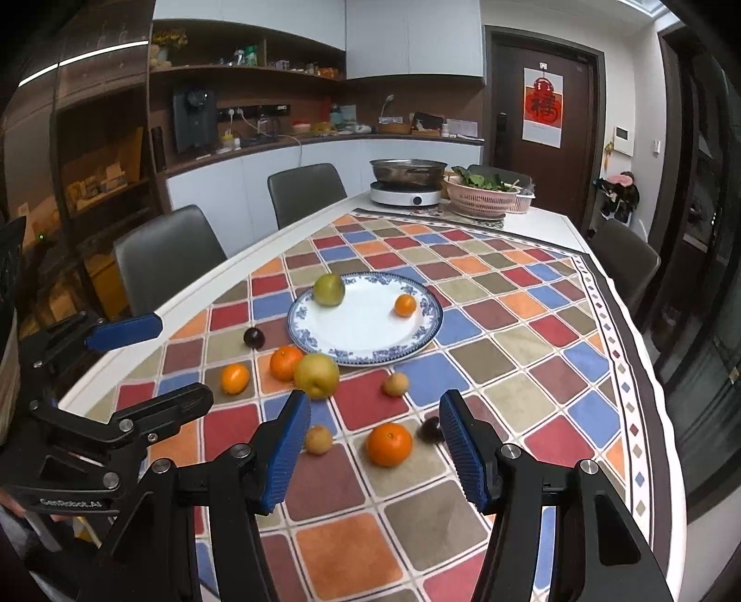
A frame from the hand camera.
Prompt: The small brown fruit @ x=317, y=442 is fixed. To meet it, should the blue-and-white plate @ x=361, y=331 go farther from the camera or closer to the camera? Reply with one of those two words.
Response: closer

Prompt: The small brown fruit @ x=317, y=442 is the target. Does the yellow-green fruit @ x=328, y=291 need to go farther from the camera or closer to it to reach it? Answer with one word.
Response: closer

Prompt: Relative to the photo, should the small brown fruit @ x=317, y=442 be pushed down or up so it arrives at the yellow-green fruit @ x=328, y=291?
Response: up

